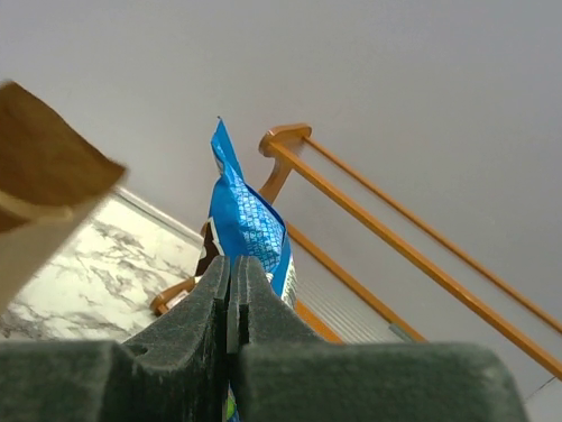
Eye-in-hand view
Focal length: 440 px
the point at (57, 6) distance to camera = 706 millimeters.
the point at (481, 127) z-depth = 622 millimeters.
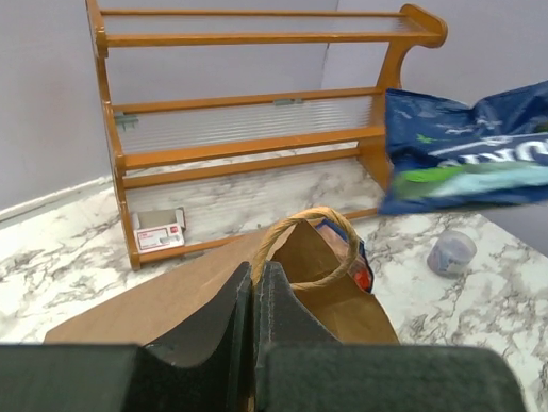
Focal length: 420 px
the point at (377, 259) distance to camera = 672 millimeters.
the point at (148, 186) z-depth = 710 millimeters.
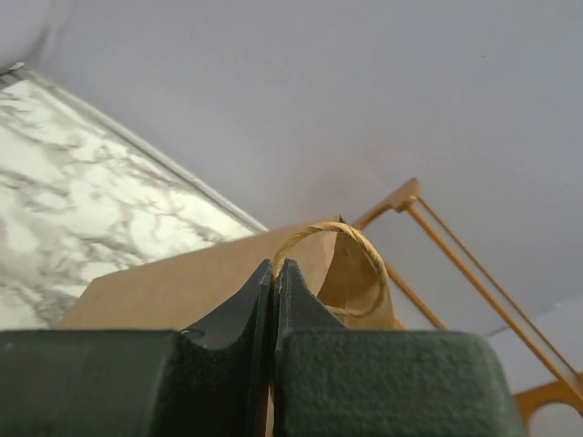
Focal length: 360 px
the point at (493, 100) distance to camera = 565 millimeters.
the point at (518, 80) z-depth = 542 millimeters.
